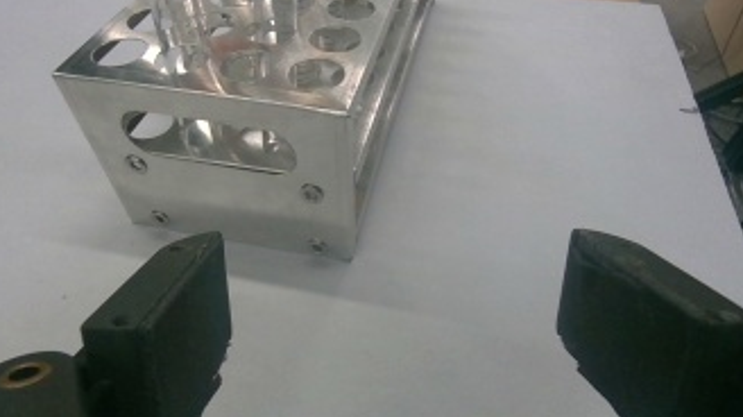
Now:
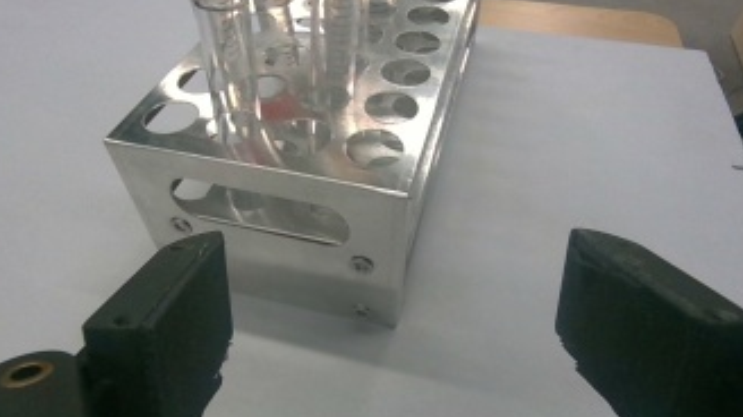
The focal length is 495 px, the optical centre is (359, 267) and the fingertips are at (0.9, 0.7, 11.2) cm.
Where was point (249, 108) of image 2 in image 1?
[196, 42]
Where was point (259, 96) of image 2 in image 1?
[206, 32]
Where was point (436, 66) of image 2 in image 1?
[380, 3]
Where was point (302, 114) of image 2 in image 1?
[248, 47]
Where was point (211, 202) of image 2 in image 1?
[166, 142]
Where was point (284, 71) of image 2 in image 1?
[231, 10]
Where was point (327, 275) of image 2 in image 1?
[279, 207]
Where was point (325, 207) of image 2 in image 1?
[270, 132]
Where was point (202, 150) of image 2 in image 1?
[150, 80]
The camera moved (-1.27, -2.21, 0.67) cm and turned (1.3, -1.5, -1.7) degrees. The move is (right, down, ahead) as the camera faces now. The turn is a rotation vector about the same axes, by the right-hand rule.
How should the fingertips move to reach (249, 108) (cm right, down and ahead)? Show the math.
Match in image 1: (196, 42)
Lens distortion: small
Without the rotation = (196, 42) rotated by (-1.3, 1.5, 1.7) degrees = (218, 53)
Disparity in y = 53 - 108 = -55 px
Pixels from centre = 53 - 267 = -214 px
Depth = (focal length * move down - pixels from centre * move ahead) / disparity = (495 * (-2.21) - (-214) * 0.67) / (-55) = (-1093.95 - (-143.38)) / (-55) = -950.57 / (-55) = 17.3 cm
Right of the camera = (x - centre x) * depth / focal length = (249 - 359) * 17.3 / 495 = -3.8 cm
Down from the camera = (y - centre y) * depth / focal length = (108 - 267) * 17.3 / 495 = -5.6 cm
Offset = (right, down, depth) - fingertips = (-3.8, -5.6, 17.3) - (0.9, 0.7, 11.2) = (-4.7, -6.3, 6.1) cm
Between the fingers? no
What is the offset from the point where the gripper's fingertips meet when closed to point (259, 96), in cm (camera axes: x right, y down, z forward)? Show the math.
Match in image 1: (206, 32)
Lens distortion: small
Without the rotation = (206, 32) rotated by (-1.3, 1.5, 1.7) degrees = (228, 43)
Disparity in y = 43 - 96 = -53 px
Pixels from centre = 43 - 267 = -224 px
Depth = (focal length * move down - pixels from centre * move ahead) / disparity = (495 * (-2.21) - (-224) * 0.67) / (-53) = (-1093.95 - (-150.08)) / (-53) = -943.87 / (-53) = 17.8 cm
Right of the camera = (x - centre x) * depth / focal length = (259 - 359) * 17.8 / 495 = -3.6 cm
Down from the camera = (y - centre y) * depth / focal length = (96 - 267) * 17.8 / 495 = -6.1 cm
Offset = (right, down, depth) - fingertips = (-3.6, -6.1, 17.8) - (0.9, 0.7, 11.2) = (-4.5, -6.8, 6.6) cm
Between the fingers? no
